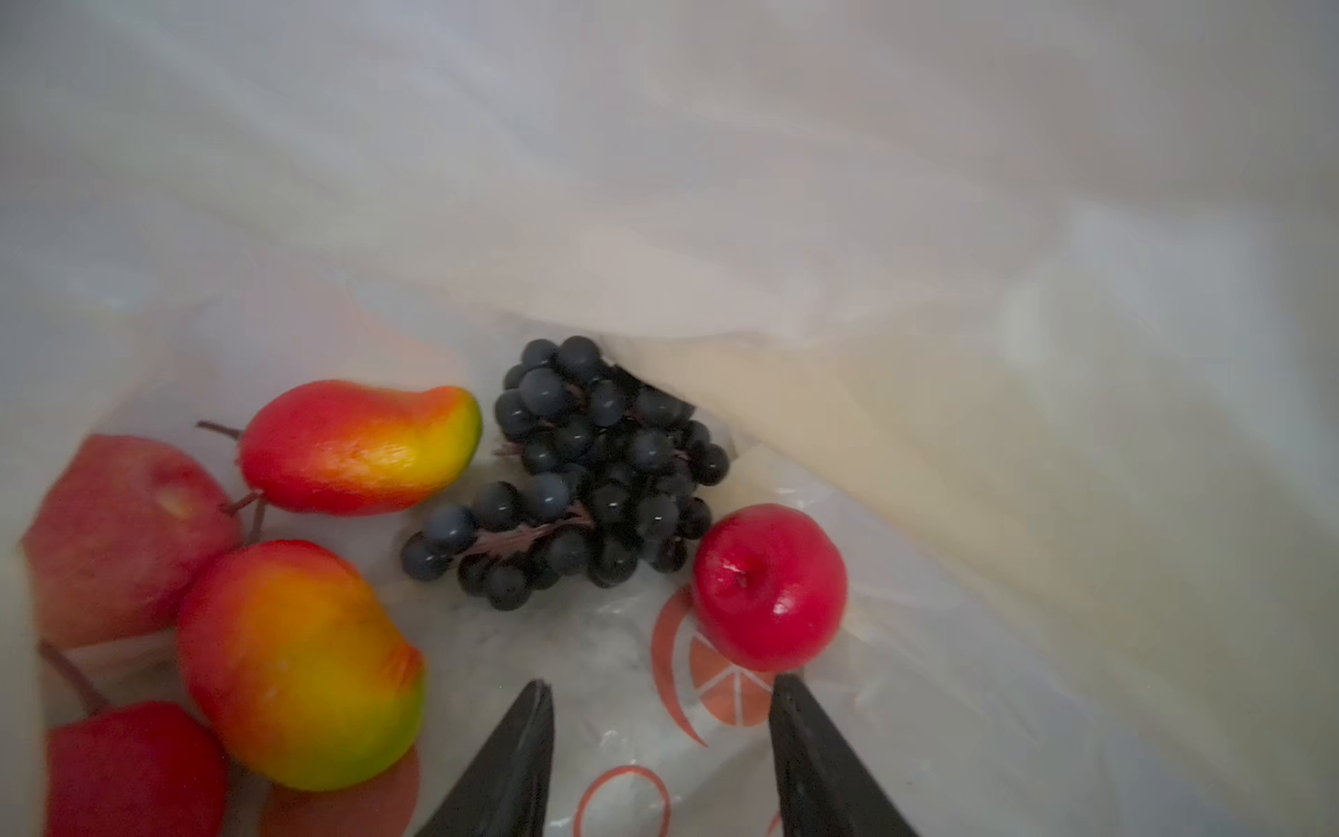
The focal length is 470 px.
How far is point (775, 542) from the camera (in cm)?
17.7
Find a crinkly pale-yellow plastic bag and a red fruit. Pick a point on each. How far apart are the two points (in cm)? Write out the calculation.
Crinkly pale-yellow plastic bag: at (374, 169), depth ≈ 31.2 cm
Red fruit: at (769, 570), depth ≈ 17.2 cm
Gap in the image plane ≈ 31.4 cm
Depth gap = 31.2 - 17.2 = 14.0 cm
Straight-line distance = √(gap in the image plane² + depth gap²) = √(31.4² + 14.0²) = 34.4 cm
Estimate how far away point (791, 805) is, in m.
0.08
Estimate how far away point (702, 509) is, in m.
0.20
